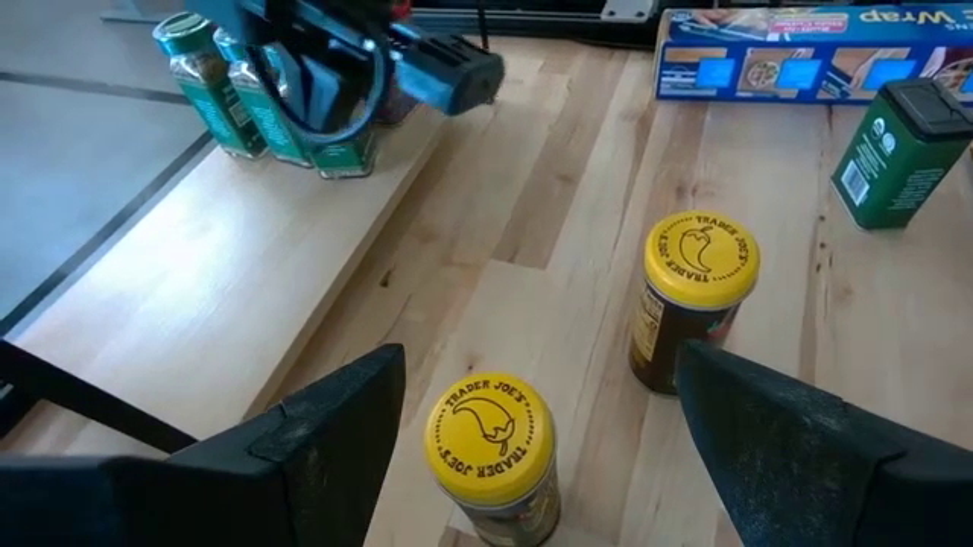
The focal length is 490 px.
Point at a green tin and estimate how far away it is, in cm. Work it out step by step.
Pixel: (909, 142)
Edge pixels: (861, 125), (937, 183)
Apparent size = √((937 - 861)² + (183 - 125)²) = 96 px
Actual size ≈ 5.9 cm
Depth = focal length × actual size / apparent size = 490 × 5.9 / 96 = 30.1 cm
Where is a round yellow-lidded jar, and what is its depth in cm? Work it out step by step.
Pixel: (701, 248)
Edge pixels: (640, 294), (736, 309)
Apparent size = √((736 - 640)² + (309 - 294)²) = 97 px
Actual size ≈ 4.2 cm
Depth = focal length × actual size / apparent size = 490 × 4.2 / 97 = 21.2 cm
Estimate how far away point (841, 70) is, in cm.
41.3
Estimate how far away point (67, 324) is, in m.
0.333
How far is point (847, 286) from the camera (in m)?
0.320
